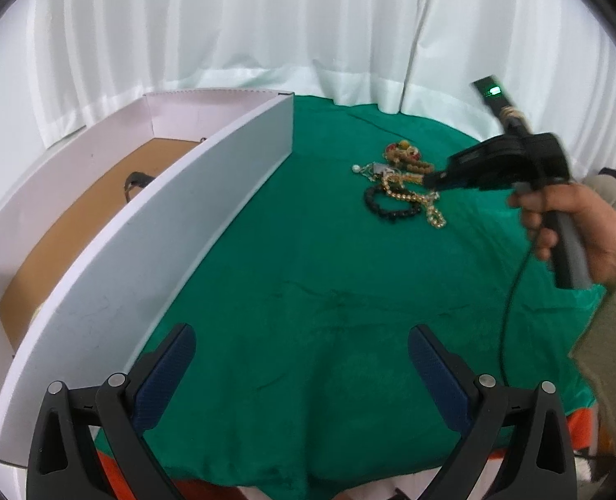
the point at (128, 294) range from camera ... 15.1 centimeters
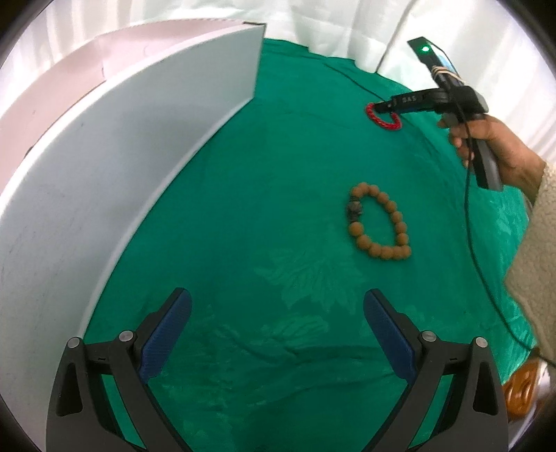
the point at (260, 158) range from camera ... 19.6 centimeters
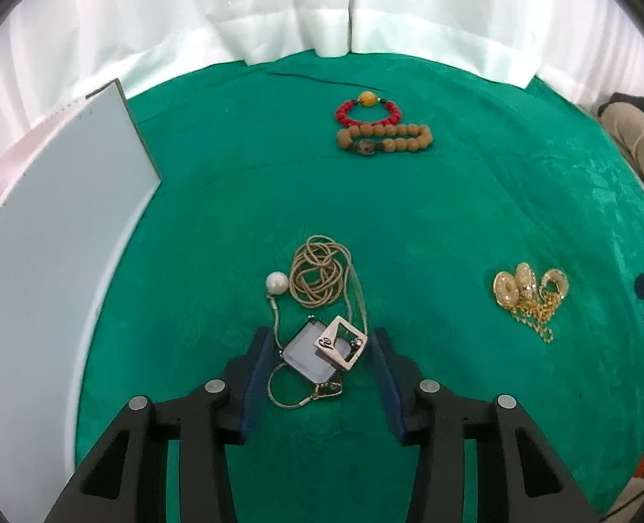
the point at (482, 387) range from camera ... 11.4 centimeters
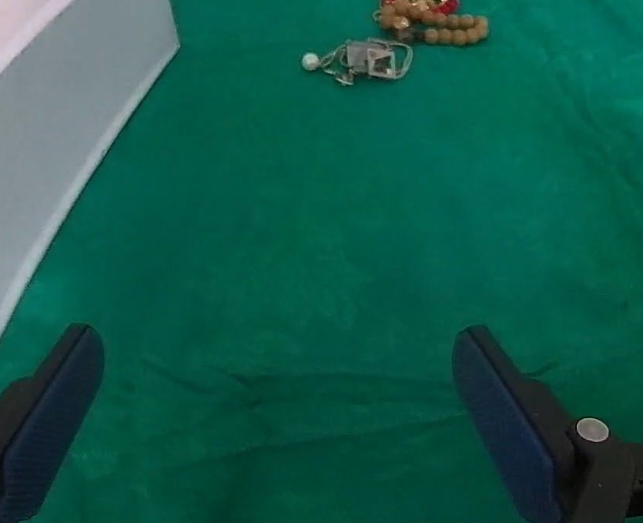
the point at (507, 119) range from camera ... 29.0 centimeters
